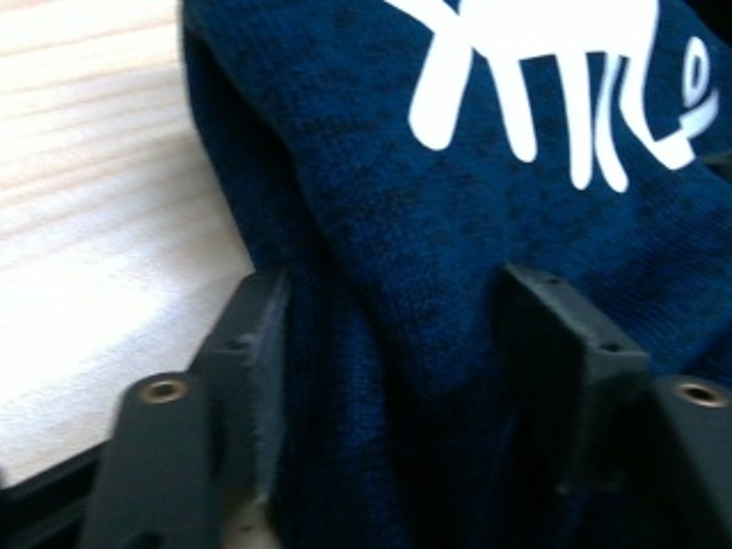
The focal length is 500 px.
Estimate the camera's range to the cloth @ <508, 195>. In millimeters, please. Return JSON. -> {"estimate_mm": 101}
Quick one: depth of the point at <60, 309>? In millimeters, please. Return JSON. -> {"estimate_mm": 96}
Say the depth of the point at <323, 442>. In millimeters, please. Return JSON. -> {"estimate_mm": 83}
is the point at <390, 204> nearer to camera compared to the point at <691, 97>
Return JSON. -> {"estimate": true}
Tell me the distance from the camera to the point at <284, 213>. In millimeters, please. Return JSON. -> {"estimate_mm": 94}
